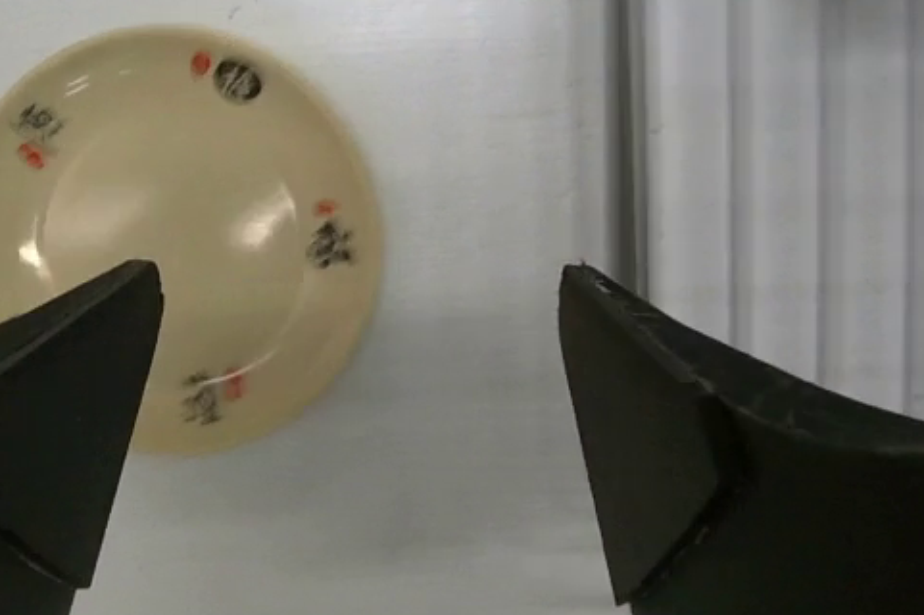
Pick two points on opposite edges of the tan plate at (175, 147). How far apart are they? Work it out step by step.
Actual size ≈ 15.4 cm
Edge pixels: (2, 100), (346, 358)
Size in pixels = √((346 − 2)² + (358 − 100)²) = 430 px
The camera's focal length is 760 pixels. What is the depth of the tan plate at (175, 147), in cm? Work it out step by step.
Depth = focal length × actual size / size in pixels = 760 × 15.4 / 430 = 27.2 cm
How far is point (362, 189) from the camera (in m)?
0.27
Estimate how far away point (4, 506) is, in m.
0.09
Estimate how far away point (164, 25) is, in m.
0.27
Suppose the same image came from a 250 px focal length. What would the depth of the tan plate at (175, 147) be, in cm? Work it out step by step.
Depth = focal length × actual size / size in pixels = 250 × 15.4 / 430 = 9.0 cm
